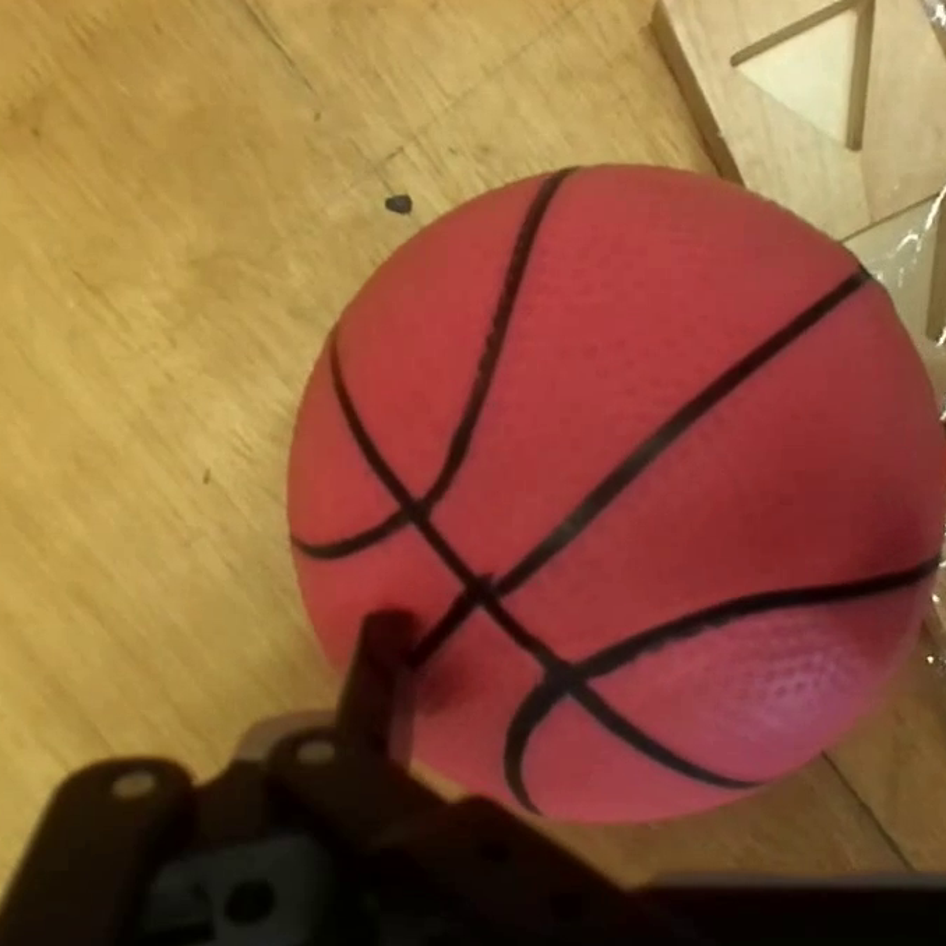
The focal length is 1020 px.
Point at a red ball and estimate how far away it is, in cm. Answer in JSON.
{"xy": [620, 458], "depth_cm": 14.5}
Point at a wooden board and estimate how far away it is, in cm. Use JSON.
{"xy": [830, 113], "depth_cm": 23.3}
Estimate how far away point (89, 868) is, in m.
0.095
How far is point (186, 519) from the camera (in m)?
0.253
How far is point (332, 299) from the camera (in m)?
0.249
